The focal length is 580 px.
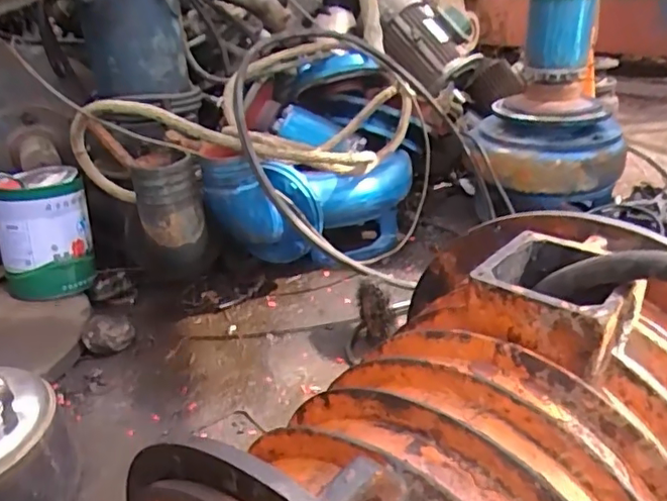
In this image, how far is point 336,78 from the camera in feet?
4.274

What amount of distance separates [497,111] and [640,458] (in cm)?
102.2

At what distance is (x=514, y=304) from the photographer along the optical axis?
1.351 feet

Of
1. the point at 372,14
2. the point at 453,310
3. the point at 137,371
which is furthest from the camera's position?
the point at 372,14

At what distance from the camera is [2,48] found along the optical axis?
51.00 inches

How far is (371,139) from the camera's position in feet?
4.100

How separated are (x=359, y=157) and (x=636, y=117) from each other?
4.926 ft

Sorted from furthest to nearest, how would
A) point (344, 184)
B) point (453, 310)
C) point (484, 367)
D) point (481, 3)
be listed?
1. point (481, 3)
2. point (344, 184)
3. point (453, 310)
4. point (484, 367)

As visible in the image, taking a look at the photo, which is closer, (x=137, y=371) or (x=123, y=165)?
(x=137, y=371)

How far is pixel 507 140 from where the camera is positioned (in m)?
1.230

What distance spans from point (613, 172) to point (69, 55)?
127.0cm

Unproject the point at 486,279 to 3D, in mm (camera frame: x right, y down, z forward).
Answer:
(112, 21, 426)

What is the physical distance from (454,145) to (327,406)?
1.185m

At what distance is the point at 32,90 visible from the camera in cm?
128.9

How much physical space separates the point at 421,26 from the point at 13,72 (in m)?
0.975

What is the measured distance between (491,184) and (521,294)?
0.940 meters

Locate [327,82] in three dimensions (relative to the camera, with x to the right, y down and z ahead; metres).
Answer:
(-0.014, -0.380, 1.317)

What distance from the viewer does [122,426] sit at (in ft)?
2.888

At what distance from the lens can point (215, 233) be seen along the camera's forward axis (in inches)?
43.18

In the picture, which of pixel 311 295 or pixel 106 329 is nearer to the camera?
pixel 106 329

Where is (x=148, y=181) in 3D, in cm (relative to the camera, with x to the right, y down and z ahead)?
(-29.7, -11.1, 93.8)

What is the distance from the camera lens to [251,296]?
116.3 centimetres

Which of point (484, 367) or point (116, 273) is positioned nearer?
point (484, 367)
